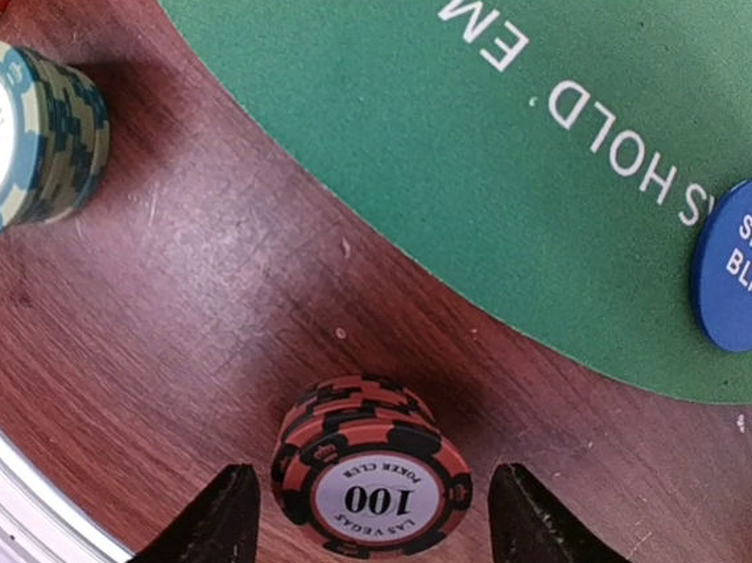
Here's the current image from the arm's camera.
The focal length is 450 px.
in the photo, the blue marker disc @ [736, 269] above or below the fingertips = above
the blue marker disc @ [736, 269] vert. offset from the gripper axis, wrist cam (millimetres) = up 47
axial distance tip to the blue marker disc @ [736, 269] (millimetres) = 17
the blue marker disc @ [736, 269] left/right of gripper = right
